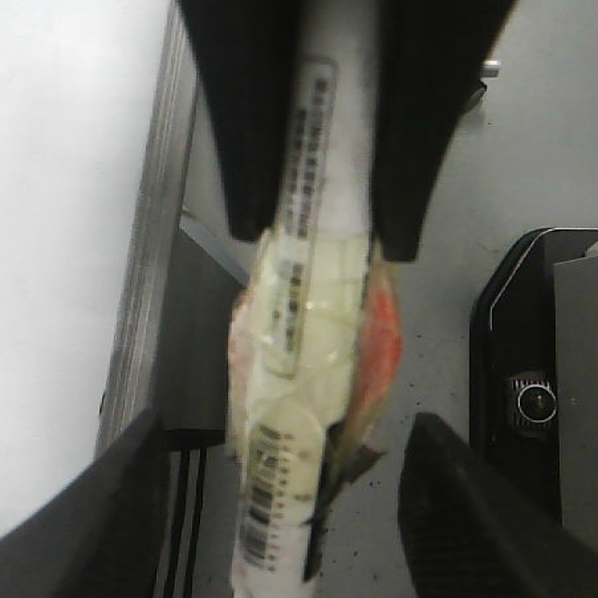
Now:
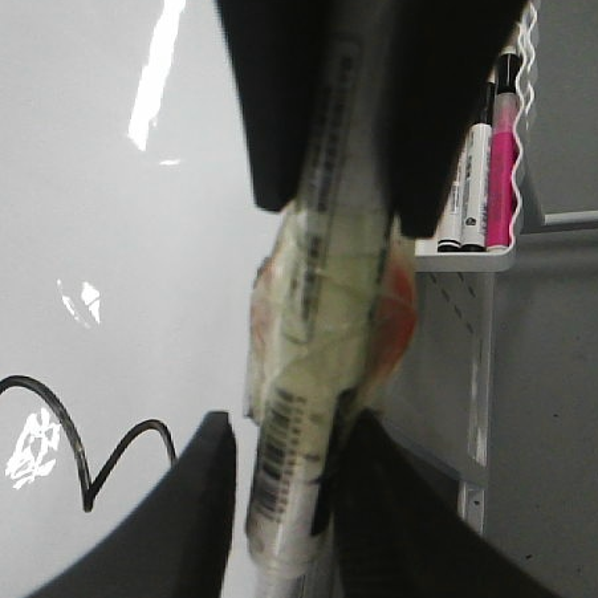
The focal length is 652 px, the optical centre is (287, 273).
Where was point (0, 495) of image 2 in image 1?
out of view
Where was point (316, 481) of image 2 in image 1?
moved
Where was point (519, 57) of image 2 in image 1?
out of view
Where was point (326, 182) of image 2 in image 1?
moved
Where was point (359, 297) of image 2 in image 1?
moved
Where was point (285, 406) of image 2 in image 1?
moved
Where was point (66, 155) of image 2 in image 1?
out of view
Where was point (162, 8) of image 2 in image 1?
out of view
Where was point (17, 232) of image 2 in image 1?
out of view
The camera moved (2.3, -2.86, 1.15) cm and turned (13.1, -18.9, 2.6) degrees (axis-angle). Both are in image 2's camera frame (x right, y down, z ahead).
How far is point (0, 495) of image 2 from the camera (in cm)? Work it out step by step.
In image 1: out of view, so can't triangulate
Depth ≈ 21.7 cm
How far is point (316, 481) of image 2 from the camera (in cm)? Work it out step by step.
In image 1: it moved, so can't triangulate
Depth ≈ 10.4 cm
